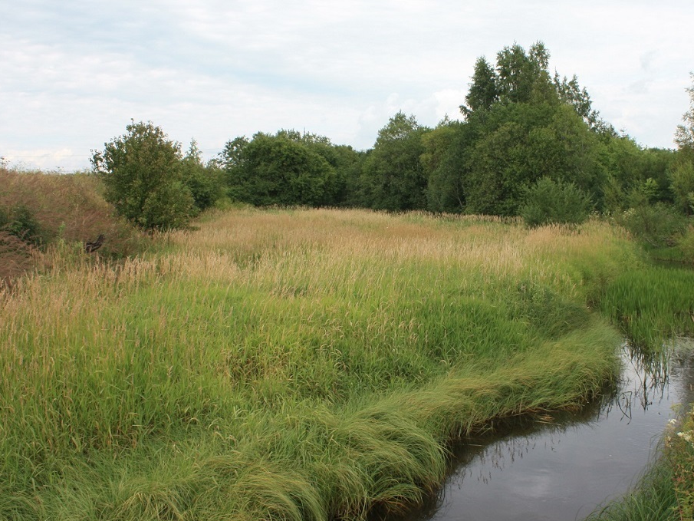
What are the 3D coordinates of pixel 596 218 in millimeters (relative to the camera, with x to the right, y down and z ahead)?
(9735, -1657, 24767)

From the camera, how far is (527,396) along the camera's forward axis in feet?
25.9

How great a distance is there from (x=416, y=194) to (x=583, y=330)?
1618 inches

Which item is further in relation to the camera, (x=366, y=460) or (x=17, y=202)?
(x=17, y=202)

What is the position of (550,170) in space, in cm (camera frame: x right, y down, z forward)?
(1003, -444, 3167)

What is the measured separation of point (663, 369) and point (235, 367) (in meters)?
6.16

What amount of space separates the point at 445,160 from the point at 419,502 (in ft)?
123

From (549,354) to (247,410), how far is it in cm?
460

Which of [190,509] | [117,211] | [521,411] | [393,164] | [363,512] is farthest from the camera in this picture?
[393,164]

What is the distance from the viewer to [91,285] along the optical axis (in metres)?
7.88

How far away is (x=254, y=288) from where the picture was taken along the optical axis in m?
9.27

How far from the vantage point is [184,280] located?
30.4ft

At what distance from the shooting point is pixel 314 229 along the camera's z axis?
2117 cm

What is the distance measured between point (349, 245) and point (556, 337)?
16.9 ft

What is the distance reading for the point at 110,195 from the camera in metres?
16.8

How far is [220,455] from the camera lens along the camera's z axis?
5.34 m

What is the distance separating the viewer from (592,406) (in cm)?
803

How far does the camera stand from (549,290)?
1092 centimetres

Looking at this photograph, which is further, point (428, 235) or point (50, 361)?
point (428, 235)

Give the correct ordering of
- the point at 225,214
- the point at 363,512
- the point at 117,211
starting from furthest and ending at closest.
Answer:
the point at 225,214, the point at 117,211, the point at 363,512

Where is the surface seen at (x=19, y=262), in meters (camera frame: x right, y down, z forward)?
(-4.53, 0.04, 9.75)

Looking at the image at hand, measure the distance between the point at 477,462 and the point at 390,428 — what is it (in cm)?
106
